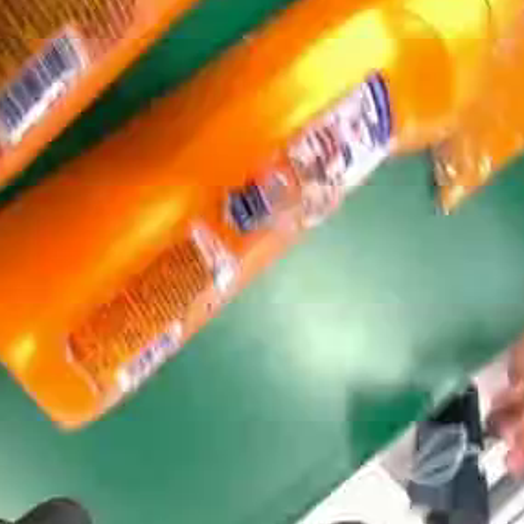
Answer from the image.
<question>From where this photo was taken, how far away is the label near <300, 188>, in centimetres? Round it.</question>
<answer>30 centimetres</answer>
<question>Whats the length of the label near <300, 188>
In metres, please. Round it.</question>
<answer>0.07 metres</answer>
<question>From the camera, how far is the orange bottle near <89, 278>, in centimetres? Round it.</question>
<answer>29 centimetres</answer>
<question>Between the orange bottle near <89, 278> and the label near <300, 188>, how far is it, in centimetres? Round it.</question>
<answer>9 centimetres</answer>
